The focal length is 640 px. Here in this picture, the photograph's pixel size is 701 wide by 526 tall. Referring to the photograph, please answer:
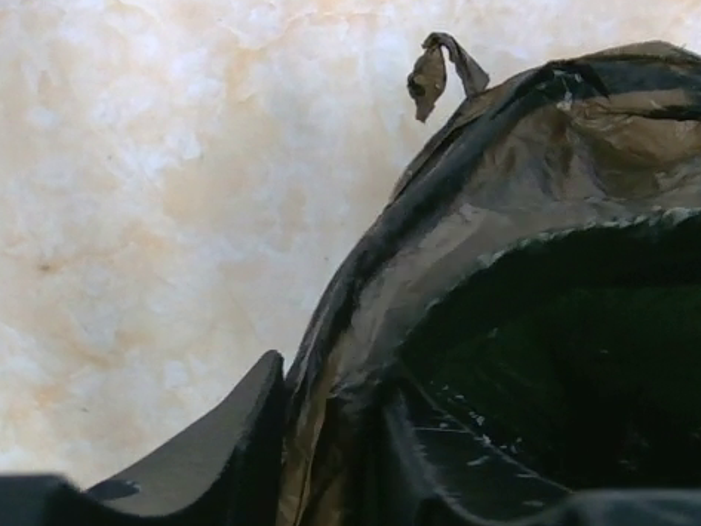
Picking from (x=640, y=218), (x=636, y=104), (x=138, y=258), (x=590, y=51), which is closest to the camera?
(x=640, y=218)

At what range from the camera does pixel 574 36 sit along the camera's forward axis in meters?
0.39

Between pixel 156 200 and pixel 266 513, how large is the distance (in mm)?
283

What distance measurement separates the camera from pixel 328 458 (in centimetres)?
11.8

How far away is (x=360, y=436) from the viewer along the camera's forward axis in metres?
0.12

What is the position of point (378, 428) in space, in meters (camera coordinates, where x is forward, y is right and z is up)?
(0.116, 0.005, -0.030)

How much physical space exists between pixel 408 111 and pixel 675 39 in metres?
0.17

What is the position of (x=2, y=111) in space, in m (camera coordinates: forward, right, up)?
(0.356, -0.197, 0.085)

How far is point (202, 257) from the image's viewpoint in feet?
1.19

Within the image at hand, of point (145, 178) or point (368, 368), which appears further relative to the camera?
point (145, 178)

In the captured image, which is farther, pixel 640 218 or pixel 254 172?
pixel 254 172

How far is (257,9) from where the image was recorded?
1.224ft

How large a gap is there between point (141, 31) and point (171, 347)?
181 mm

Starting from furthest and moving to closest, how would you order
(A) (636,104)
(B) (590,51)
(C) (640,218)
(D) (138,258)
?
(B) (590,51) → (D) (138,258) → (A) (636,104) → (C) (640,218)

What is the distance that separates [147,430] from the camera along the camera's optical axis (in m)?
0.35

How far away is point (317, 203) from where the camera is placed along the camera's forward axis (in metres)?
0.37

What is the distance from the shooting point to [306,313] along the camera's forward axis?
0.37 meters

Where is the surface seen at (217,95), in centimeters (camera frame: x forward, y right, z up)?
(36.8, -7.7, 9.6)

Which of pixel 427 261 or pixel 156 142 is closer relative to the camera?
pixel 427 261

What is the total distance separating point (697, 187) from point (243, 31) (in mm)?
301

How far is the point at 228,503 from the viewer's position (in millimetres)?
75

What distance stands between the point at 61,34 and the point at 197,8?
7.9cm

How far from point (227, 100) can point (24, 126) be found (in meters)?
0.12
